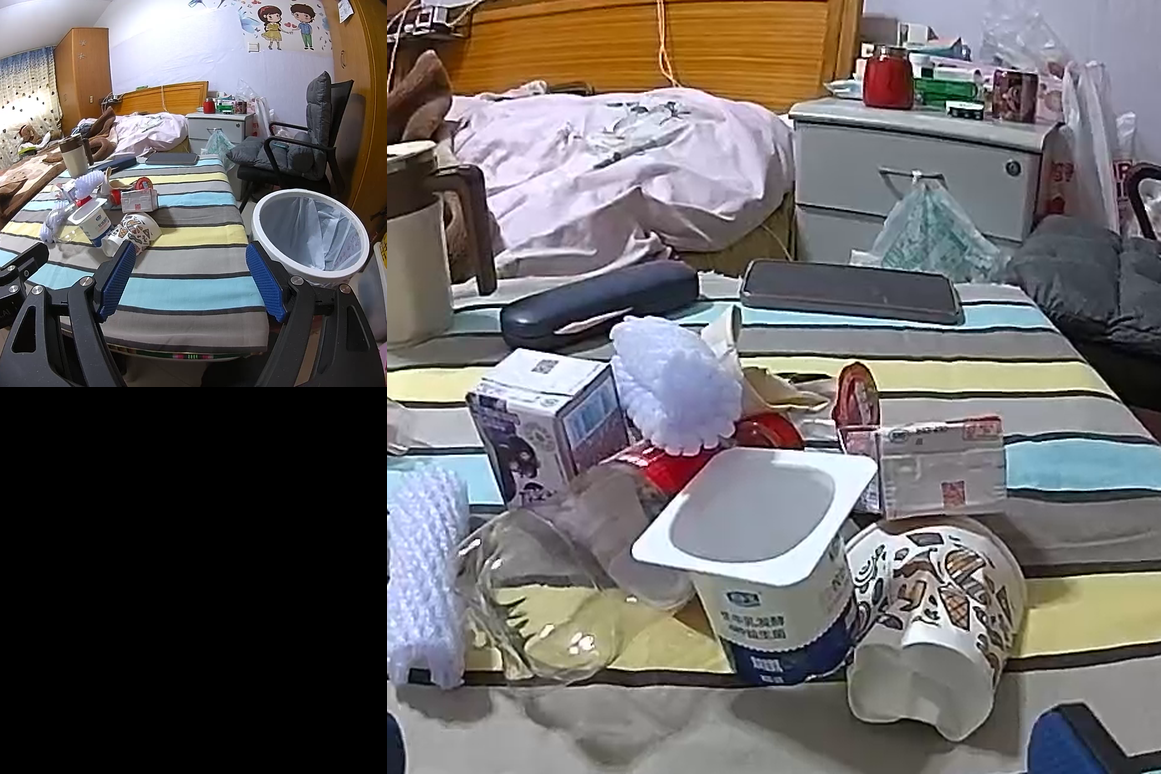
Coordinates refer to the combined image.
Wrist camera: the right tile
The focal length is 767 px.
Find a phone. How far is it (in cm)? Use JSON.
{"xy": [851, 291], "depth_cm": 54.4}
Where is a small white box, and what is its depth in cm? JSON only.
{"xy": [943, 466], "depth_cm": 27.0}
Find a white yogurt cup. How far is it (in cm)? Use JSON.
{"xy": [768, 562], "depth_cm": 21.2}
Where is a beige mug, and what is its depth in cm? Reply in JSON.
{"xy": [396, 237], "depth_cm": 45.4}
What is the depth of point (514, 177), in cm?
123.3
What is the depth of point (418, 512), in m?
0.295
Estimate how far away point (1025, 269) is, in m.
0.767
